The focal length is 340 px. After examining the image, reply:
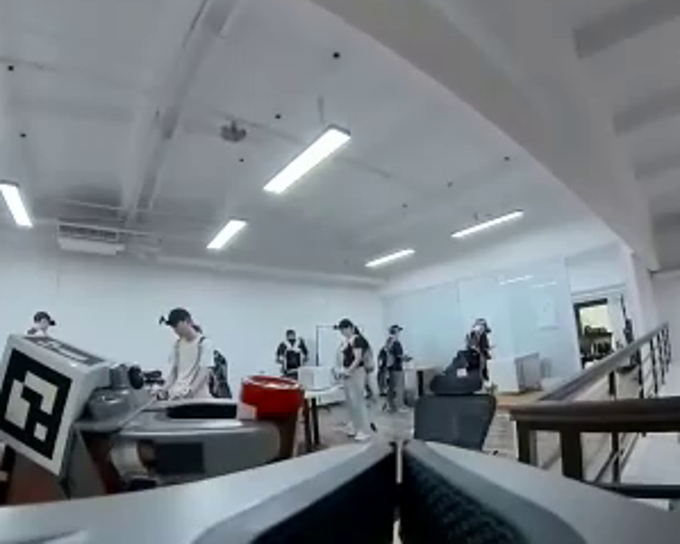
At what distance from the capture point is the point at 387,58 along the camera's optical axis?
2.95 m

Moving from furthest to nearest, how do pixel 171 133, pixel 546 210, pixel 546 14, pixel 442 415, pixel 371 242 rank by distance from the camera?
pixel 371 242, pixel 546 210, pixel 171 133, pixel 546 14, pixel 442 415

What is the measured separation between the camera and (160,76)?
272.6cm

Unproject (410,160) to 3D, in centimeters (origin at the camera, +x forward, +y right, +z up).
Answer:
(477.0, 98.3, 162.2)

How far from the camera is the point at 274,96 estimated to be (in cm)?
345.4

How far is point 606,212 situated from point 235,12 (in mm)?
3481

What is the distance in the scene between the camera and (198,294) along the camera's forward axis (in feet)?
20.19

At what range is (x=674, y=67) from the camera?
7.525 ft

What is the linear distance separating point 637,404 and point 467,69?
1.24 meters

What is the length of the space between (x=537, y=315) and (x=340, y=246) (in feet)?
13.28

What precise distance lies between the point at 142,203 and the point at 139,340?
7.262 ft

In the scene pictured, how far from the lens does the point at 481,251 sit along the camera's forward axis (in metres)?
5.81

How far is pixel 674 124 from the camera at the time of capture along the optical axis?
3.03 m

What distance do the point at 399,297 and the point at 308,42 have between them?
190.95 inches

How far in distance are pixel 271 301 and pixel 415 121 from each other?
4240 millimetres

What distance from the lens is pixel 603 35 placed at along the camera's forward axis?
2251 millimetres

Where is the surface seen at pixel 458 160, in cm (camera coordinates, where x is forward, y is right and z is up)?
(474.1, 170.3, 167.0)

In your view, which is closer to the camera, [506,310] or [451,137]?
[451,137]

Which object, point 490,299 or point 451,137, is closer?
point 451,137

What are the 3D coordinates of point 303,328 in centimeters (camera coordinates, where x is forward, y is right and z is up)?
(675.0, -72.5, -110.6)

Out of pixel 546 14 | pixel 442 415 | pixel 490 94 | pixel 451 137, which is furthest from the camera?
pixel 451 137

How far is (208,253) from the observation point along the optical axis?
631.2cm
